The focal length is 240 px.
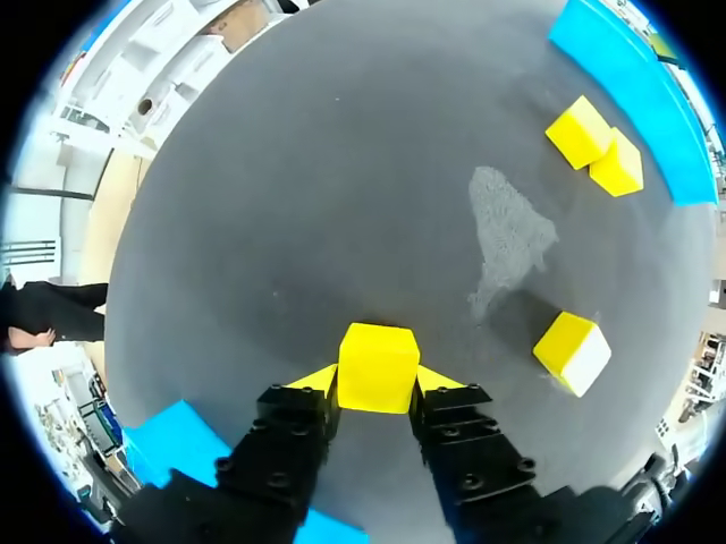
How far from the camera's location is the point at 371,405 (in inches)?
3.48

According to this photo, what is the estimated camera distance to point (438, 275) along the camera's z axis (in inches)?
4.31

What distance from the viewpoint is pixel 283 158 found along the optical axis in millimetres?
112

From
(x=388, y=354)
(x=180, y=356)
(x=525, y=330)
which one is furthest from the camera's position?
(x=180, y=356)

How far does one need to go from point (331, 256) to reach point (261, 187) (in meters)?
0.057

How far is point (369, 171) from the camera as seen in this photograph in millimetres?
109

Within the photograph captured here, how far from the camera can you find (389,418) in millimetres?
116

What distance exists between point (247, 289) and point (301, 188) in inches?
2.42

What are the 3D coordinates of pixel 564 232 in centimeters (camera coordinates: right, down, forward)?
(10.7, -2.5, 10.1)

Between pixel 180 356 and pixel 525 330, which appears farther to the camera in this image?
pixel 180 356

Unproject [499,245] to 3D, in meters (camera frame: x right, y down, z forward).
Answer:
(0.062, -0.016, 0.106)

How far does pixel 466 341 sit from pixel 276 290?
0.100 m

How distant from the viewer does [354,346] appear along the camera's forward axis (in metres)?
0.087

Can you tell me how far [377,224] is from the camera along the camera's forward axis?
11.0 centimetres

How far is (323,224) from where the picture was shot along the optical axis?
0.113 metres

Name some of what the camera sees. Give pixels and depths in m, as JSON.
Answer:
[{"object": "yellow cube", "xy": [378, 362], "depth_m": 0.086}]

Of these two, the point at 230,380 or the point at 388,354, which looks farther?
the point at 230,380

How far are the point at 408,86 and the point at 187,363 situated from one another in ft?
0.765
